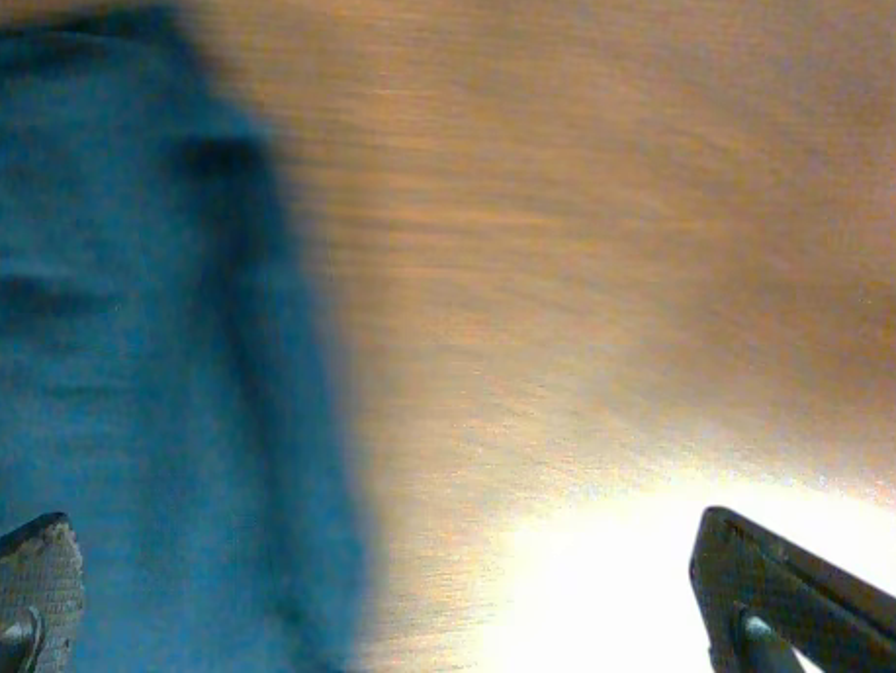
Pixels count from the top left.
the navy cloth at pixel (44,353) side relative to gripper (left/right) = Left.
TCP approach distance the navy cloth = 112 millimeters.
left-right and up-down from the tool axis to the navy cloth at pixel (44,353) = 114 millimeters to the left, 29 millimeters down.
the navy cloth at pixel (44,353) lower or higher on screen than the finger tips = Higher.
